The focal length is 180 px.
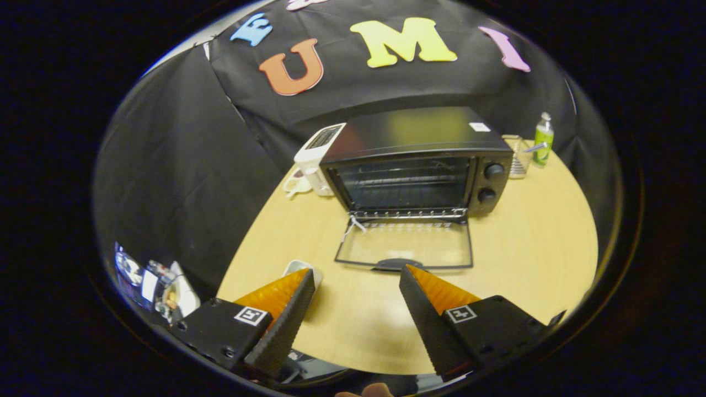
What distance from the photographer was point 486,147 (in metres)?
0.21

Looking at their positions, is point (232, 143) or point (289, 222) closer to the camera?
point (289, 222)

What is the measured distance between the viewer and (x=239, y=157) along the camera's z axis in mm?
730

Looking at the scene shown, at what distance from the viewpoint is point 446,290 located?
92 mm

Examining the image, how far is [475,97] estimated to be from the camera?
45.1 cm

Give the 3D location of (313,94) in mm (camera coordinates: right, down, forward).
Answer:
(-185, -501, 585)

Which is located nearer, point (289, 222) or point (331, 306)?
point (331, 306)

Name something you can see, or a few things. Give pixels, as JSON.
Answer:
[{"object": "black toaster oven", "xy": [416, 160]}, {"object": "small white dish", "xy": [295, 268]}]

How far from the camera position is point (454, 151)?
0.23 meters

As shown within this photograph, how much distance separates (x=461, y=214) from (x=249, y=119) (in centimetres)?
100.3

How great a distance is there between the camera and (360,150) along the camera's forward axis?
30.8 cm

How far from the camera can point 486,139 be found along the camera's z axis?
0.22 meters

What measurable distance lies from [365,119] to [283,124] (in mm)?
484

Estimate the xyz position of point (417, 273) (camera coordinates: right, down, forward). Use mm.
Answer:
(47, 66, 124)

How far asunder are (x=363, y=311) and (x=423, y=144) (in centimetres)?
36.0

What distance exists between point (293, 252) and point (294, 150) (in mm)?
602

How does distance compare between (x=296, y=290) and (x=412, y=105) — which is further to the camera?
(x=412, y=105)

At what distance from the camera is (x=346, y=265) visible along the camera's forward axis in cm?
36.6
